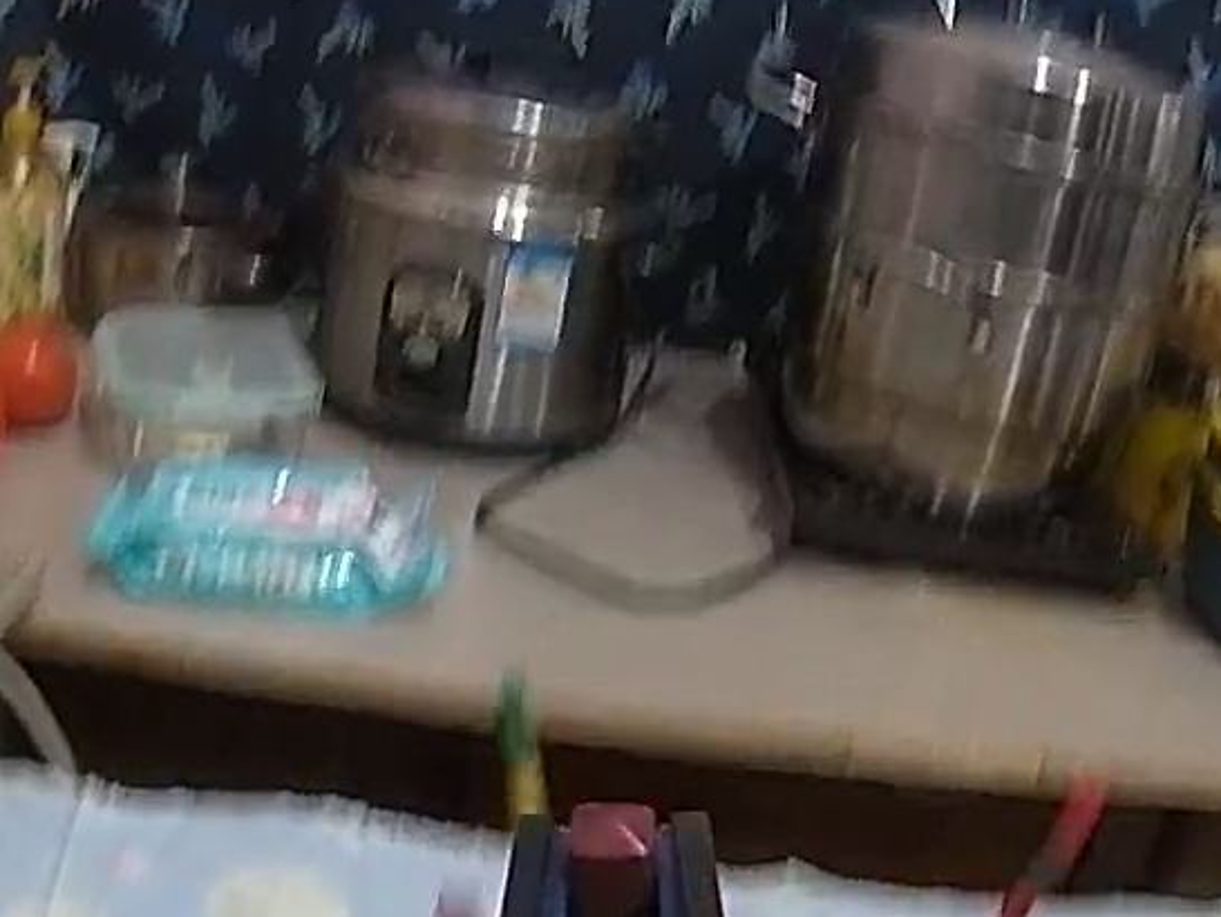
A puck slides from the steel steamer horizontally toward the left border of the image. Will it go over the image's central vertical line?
Yes
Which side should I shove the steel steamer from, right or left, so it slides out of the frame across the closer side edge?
Left
